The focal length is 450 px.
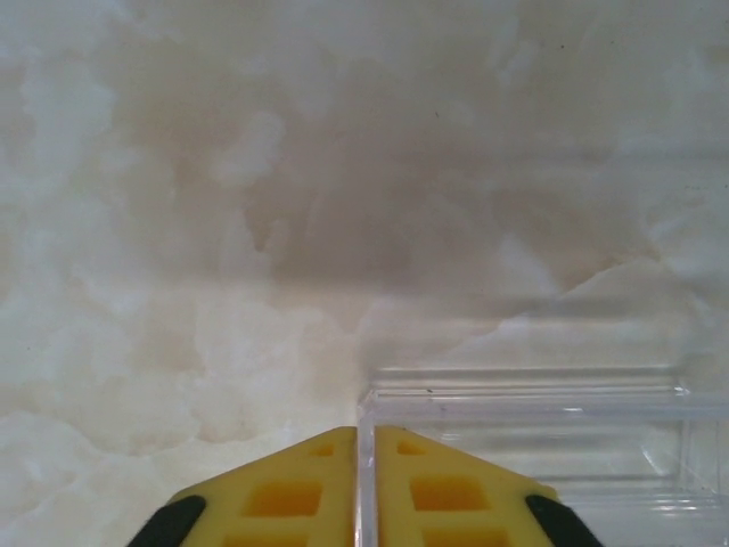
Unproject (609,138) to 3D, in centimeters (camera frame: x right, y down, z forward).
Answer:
(7.4, -4.2, 13.4)

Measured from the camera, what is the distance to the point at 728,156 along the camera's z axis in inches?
5.31

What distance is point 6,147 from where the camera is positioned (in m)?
0.134

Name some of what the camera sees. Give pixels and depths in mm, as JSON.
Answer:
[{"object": "box", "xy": [535, 438], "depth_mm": 143}]

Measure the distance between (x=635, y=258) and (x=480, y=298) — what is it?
0.050 meters

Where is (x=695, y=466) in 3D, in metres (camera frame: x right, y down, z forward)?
(0.108, 0.061, 0.145)

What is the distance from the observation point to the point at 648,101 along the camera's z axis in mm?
133

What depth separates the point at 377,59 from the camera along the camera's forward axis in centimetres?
13.2

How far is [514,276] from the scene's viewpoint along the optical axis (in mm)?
138

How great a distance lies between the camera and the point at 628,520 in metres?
0.149

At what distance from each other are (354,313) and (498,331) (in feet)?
0.148

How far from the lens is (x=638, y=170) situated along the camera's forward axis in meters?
0.135

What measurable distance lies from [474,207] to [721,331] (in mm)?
88

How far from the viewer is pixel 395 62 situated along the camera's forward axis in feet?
0.433
